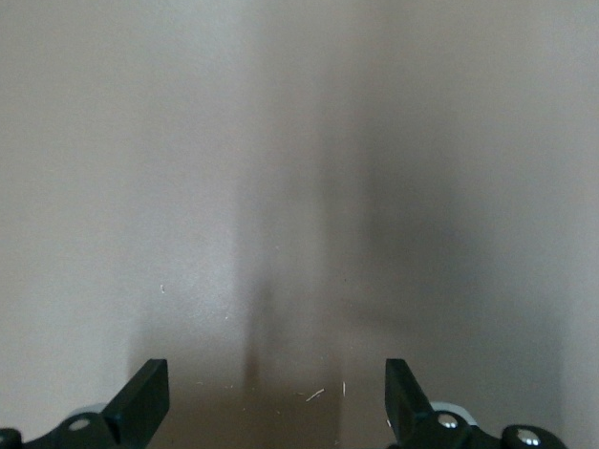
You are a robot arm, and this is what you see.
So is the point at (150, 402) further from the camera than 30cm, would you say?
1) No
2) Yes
1
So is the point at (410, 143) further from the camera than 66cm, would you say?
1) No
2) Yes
1
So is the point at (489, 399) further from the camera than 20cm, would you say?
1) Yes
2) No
1
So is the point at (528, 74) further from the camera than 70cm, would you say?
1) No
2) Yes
1
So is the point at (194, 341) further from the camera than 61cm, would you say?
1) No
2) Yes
1
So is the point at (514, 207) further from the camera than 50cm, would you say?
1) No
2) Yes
1
